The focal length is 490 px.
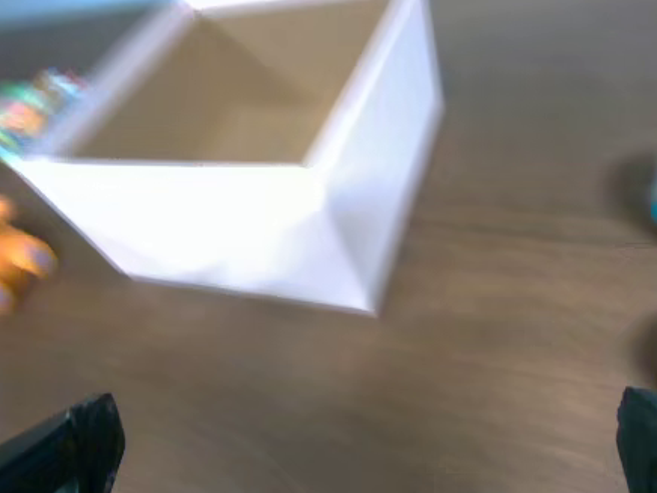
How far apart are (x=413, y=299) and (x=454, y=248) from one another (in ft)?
0.136

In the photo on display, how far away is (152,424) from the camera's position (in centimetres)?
27.3

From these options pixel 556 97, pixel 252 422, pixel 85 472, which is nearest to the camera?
pixel 85 472

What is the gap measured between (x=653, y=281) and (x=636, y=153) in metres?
0.095

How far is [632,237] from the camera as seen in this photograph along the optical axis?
0.829 ft

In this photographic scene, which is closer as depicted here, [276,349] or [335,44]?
[276,349]

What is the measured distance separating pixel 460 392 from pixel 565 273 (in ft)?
0.283

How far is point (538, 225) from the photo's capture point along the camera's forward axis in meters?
0.276

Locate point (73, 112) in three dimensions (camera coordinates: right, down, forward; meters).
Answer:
(-0.161, -0.085, 0.316)

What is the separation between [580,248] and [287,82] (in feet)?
0.867

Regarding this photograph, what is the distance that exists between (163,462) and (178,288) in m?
0.113

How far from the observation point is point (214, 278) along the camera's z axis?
31.2 cm

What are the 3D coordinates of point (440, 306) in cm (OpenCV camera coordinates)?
(6.1, 3.3, 26.3)

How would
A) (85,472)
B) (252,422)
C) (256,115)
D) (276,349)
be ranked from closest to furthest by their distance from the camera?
(85,472)
(252,422)
(276,349)
(256,115)

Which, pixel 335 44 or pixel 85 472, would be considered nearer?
pixel 85 472

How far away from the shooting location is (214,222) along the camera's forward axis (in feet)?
0.838

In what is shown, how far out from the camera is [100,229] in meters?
0.307

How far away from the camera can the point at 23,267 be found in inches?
14.64

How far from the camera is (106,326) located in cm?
33.2

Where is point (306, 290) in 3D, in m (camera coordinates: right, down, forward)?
(-0.012, 0.025, 0.281)

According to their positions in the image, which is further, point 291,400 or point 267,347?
point 267,347

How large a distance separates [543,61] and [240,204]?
279 millimetres

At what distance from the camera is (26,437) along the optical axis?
7.7cm
